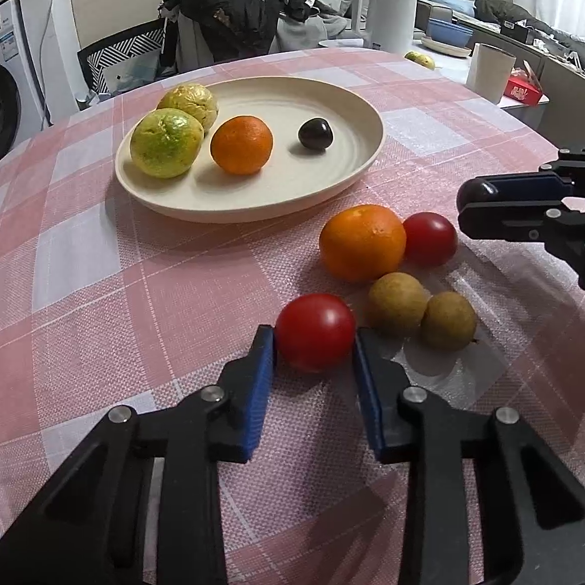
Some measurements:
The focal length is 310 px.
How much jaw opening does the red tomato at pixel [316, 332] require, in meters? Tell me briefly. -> It's about 0.030 meters across.
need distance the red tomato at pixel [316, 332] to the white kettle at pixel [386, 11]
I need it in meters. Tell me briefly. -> It comes to 0.886 meters.
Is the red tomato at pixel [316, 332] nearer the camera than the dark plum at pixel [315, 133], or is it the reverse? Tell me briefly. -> The red tomato is closest.
